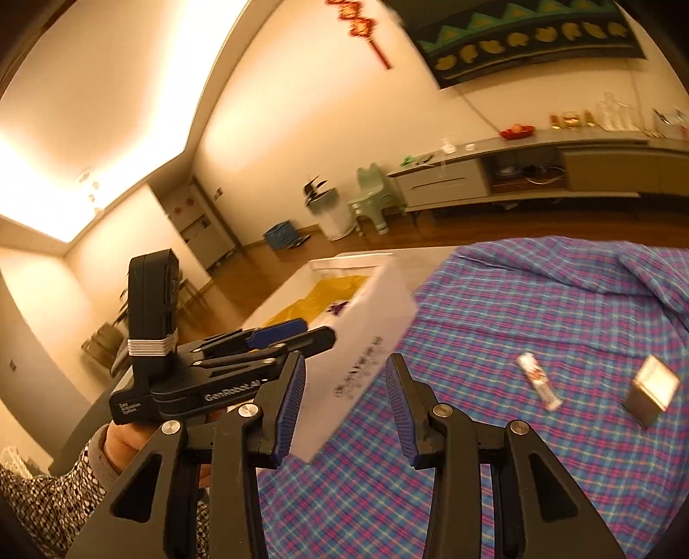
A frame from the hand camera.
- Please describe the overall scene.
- This is a warmly lit living room with a long, low cabinet against the far wall and a green plastic chair near it. In front is a surface covered in checked cloth with a few small items on it and an open white box beside them. A hand on the left is holding a black gripper device, and two more black gripper jaws reach in from the bottom.
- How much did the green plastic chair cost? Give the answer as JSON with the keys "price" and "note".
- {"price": null, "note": "The photo can't show what the chair cost."}
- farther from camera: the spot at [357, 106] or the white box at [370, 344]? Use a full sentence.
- Seen from the camera, of the spot at [357, 106] and the white box at [370, 344] the further one is the spot at [357, 106].
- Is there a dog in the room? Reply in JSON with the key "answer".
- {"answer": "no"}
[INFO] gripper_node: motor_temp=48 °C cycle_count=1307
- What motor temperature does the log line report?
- The log line reports a motor temperature of 48 °C.
